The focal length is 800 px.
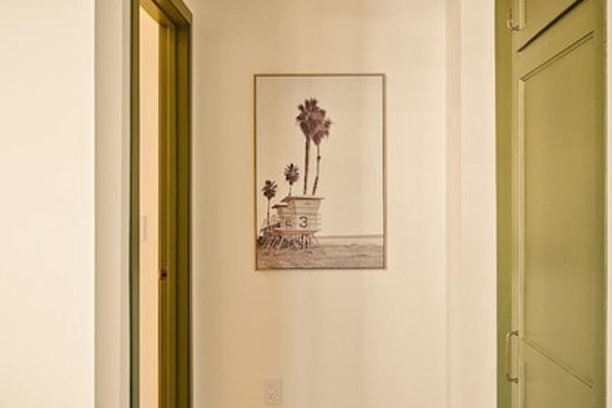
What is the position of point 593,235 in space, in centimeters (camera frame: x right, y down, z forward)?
(57, 6, 157)

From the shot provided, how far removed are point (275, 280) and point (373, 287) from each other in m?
0.47

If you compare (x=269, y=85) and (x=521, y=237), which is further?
(x=269, y=85)

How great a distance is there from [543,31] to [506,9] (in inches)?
63.1

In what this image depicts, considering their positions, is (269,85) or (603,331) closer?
(603,331)

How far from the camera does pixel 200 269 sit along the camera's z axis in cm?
384

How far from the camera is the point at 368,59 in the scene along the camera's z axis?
3.85 meters

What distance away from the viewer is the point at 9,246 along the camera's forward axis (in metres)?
1.51

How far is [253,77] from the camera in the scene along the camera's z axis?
3850 millimetres

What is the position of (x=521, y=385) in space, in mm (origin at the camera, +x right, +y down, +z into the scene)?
(588, 495, 2160)

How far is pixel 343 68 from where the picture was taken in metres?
3.85

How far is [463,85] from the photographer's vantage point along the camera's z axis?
344 cm

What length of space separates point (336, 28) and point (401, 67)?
364mm

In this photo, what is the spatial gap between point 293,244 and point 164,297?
658 mm

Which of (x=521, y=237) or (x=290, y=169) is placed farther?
(x=290, y=169)

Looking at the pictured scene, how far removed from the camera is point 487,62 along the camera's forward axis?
3443 millimetres

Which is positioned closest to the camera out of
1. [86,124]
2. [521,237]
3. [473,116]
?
[86,124]

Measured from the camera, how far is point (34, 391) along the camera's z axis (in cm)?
151

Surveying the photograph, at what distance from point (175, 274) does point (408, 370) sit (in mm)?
1207

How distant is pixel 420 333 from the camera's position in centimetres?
382

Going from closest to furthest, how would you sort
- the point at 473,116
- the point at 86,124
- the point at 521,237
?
the point at 86,124, the point at 521,237, the point at 473,116

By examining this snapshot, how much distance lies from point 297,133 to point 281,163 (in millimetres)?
162

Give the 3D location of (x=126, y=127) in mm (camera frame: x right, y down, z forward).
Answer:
(-562, -238, 2505)
